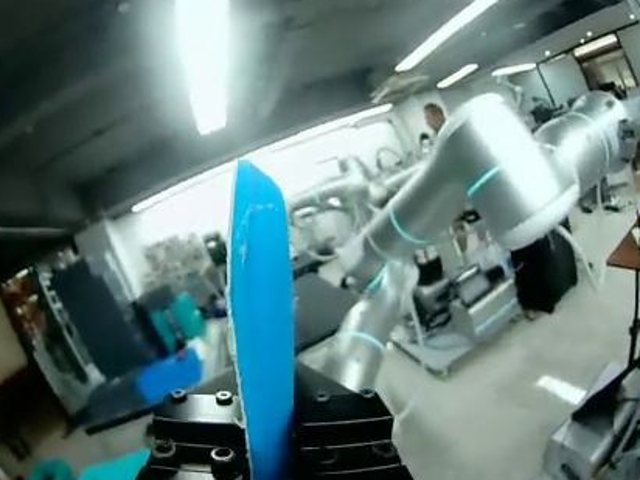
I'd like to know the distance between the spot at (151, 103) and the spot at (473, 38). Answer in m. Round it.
4.74 m
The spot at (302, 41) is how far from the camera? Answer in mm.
2913 mm
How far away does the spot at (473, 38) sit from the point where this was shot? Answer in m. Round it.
4.04 m
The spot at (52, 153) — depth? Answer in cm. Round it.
288 cm
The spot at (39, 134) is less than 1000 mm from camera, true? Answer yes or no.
no
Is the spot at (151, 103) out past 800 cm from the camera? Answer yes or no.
no
